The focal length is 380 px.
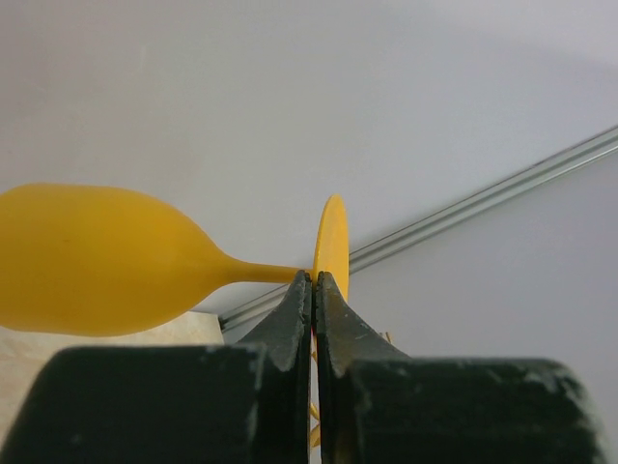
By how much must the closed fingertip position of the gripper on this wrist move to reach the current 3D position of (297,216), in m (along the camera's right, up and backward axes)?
(-0.024, 0.043, -0.390)

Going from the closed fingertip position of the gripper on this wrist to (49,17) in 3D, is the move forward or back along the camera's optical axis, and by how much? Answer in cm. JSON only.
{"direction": "forward", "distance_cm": 6.4}

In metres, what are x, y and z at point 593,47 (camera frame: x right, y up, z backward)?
(0.319, 0.211, -0.426)

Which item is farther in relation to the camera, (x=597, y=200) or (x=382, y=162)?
(x=597, y=200)

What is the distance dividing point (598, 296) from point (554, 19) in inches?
16.57

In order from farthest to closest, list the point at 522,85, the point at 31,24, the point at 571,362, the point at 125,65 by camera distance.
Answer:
the point at 571,362 → the point at 522,85 → the point at 125,65 → the point at 31,24

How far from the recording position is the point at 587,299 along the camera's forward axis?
1.888 ft

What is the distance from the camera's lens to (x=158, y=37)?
0.805 feet

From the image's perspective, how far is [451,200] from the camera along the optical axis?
688 millimetres

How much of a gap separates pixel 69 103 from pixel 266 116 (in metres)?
0.153

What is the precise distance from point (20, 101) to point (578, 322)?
0.720 m

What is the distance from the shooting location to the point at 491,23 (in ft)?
1.108

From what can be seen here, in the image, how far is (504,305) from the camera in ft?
2.019

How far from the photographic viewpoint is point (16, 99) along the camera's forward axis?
248mm

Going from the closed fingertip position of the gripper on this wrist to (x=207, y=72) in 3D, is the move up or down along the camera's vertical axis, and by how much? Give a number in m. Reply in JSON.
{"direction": "up", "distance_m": 0.139}

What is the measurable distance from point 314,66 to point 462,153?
0.313m

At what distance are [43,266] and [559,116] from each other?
24.99 inches

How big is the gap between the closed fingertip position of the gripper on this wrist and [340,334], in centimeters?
6.3

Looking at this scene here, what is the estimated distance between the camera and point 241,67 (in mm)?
288

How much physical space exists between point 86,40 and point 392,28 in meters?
0.224

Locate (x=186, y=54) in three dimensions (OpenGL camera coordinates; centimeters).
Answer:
(-8.9, 12.5, -26.2)

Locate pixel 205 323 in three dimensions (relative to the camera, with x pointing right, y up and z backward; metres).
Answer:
(-0.201, -0.167, -0.695)

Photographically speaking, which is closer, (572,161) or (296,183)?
(296,183)

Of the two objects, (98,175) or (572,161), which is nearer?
(98,175)

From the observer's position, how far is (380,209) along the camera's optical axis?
61.6cm

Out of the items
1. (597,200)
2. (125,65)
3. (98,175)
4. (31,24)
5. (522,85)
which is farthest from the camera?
(597,200)

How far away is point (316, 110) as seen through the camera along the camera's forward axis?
36.1 cm
